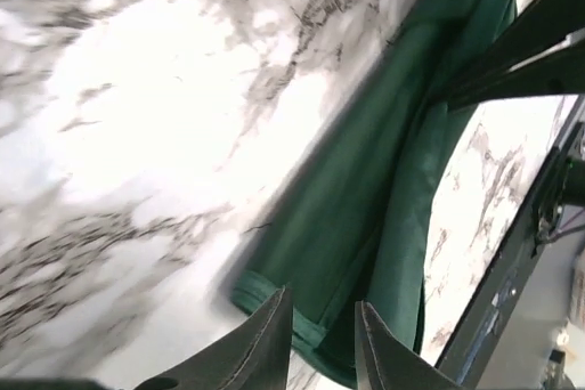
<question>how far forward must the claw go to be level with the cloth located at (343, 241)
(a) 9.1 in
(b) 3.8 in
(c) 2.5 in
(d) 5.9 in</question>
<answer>(c) 2.5 in</answer>
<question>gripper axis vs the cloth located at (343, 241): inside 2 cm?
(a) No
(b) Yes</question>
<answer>(a) No</answer>
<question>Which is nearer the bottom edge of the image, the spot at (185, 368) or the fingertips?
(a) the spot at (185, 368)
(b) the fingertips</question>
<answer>(a) the spot at (185, 368)</answer>
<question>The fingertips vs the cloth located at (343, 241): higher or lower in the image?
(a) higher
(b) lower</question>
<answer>(b) lower</answer>
